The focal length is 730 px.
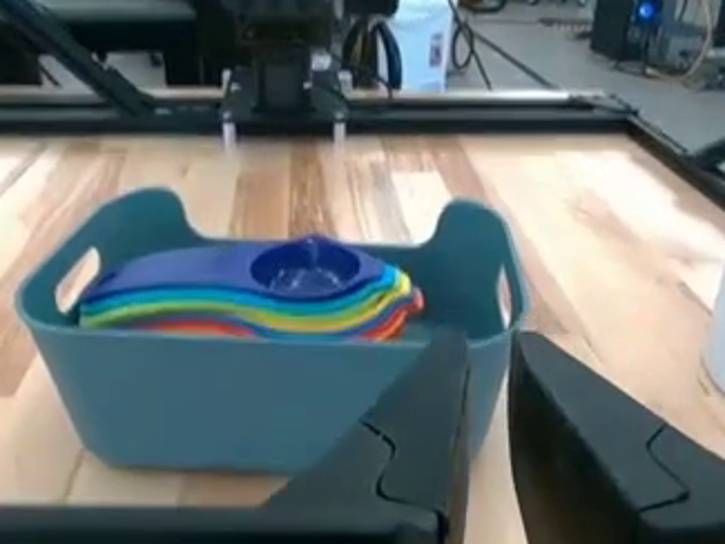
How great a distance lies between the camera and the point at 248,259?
325mm

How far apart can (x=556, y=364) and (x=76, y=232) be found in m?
0.30

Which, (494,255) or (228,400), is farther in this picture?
(494,255)

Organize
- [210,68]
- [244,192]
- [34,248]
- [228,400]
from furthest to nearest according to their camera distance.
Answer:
[210,68] > [244,192] > [34,248] > [228,400]

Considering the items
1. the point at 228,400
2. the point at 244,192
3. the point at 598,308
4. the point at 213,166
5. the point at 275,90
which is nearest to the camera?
the point at 228,400

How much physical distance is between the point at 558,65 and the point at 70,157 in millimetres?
3936

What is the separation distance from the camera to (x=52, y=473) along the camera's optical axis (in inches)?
12.58

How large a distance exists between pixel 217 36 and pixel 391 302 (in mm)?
895

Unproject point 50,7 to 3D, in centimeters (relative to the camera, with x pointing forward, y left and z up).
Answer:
(105.3, 44.3, 37.8)

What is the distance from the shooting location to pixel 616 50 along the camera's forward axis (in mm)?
4327

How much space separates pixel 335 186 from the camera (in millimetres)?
613

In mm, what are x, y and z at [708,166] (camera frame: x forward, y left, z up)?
(623, -310, 95)

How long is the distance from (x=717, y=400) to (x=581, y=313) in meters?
0.10

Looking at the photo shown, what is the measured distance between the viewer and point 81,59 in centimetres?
72.8

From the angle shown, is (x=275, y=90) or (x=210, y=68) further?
(x=210, y=68)

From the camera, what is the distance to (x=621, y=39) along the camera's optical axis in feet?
14.01

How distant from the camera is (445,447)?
7.0 cm

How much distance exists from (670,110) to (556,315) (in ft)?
11.05

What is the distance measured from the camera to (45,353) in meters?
0.28

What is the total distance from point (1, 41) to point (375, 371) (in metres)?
0.98

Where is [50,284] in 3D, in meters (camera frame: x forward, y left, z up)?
(0.318, 0.131, -0.005)

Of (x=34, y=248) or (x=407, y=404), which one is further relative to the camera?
(x=34, y=248)

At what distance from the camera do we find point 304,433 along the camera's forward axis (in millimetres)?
302
